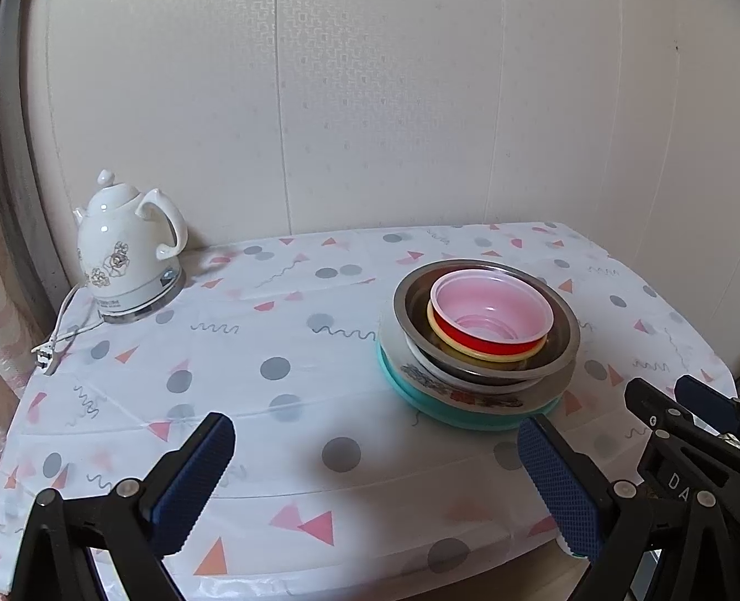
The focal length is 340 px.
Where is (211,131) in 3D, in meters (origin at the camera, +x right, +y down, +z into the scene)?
(-0.245, -0.264, 0.440)

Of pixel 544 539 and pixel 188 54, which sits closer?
pixel 544 539

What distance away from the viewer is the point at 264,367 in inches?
12.86

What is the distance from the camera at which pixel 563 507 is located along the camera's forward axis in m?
0.069

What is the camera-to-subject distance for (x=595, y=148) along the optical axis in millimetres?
638

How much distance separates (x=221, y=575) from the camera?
0.159 metres

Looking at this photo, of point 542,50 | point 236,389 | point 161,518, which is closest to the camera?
point 161,518

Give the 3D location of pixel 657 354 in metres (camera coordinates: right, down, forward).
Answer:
(0.386, 0.068, 0.330)

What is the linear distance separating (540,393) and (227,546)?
10.87 inches

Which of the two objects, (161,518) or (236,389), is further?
(236,389)

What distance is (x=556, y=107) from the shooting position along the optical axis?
558 mm

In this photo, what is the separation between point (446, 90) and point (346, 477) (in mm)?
587

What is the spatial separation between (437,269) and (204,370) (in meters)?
0.267

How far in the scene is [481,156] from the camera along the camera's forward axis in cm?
59.0

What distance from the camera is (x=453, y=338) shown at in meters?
0.276

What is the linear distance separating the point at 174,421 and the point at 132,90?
48.2 cm

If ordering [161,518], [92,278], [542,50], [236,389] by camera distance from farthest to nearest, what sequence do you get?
[542,50] → [92,278] → [236,389] → [161,518]

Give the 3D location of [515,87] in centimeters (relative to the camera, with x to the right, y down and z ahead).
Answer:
(27.7, -41.4, 51.7)

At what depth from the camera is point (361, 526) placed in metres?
0.201

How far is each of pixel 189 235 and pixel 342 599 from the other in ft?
1.832

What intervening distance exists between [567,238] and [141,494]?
0.727 m

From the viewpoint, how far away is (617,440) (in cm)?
24.2

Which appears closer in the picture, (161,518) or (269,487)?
(161,518)
